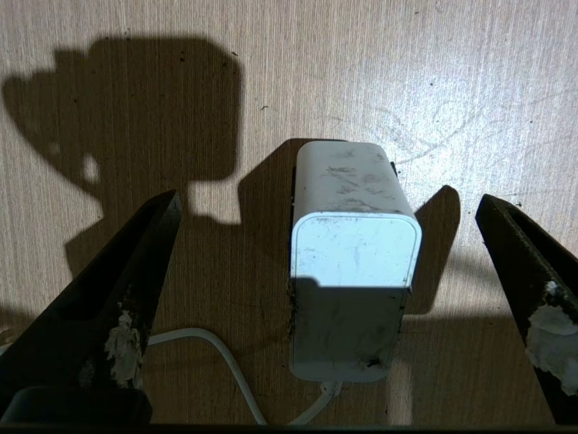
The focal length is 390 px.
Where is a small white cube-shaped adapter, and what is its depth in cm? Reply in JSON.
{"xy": [356, 232], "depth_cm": 8.2}
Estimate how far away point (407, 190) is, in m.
0.14
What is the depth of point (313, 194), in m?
0.09
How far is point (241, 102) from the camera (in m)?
0.13
